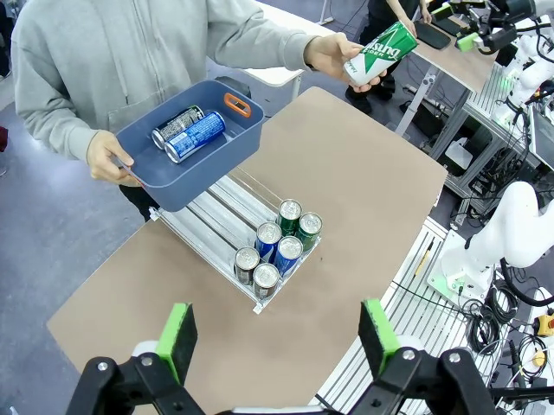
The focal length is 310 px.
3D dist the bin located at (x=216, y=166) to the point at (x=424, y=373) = 22 inches
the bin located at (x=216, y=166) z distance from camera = 24 inches
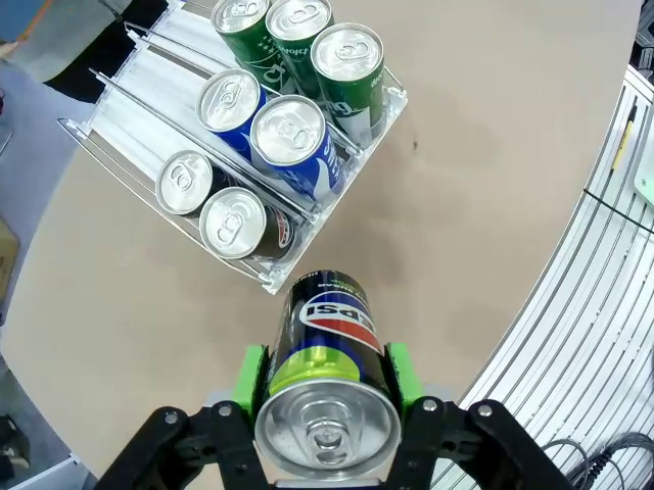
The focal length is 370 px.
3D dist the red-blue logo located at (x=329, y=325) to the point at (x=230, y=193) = 6 inches
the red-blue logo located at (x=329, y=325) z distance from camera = 5 inches
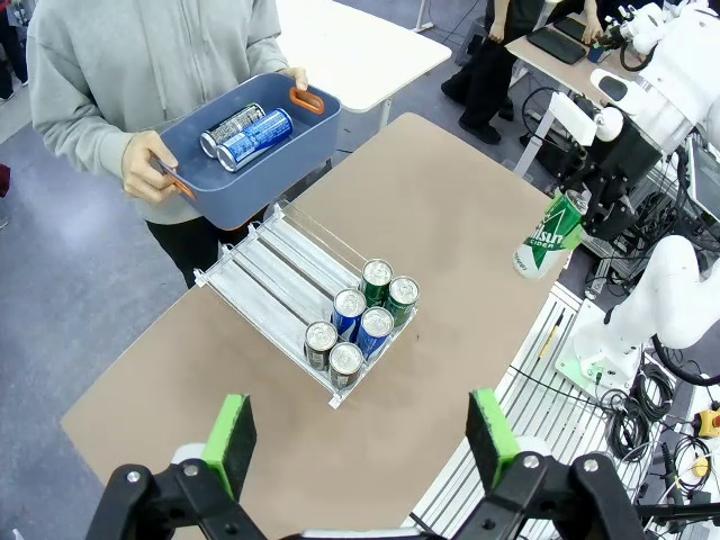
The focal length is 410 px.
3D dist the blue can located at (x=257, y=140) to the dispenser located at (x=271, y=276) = 11 inches
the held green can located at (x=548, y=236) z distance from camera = 19 inches
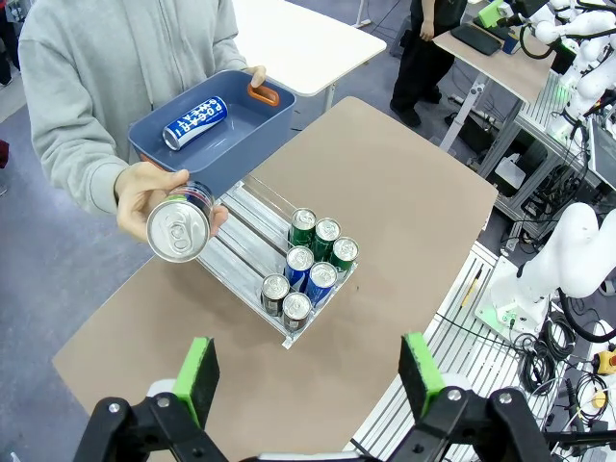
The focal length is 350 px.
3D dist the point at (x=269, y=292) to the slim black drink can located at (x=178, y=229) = 14 inches
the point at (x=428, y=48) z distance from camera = 69 inches
